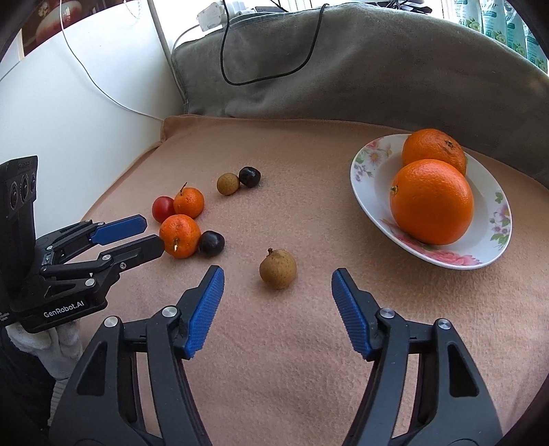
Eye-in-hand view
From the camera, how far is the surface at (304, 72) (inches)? 9.6
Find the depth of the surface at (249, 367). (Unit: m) 0.115
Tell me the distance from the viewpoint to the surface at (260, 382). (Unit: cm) 10.7
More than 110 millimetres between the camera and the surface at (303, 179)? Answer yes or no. yes
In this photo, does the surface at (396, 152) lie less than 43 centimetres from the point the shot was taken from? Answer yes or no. yes
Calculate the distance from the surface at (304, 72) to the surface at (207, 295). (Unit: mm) 293
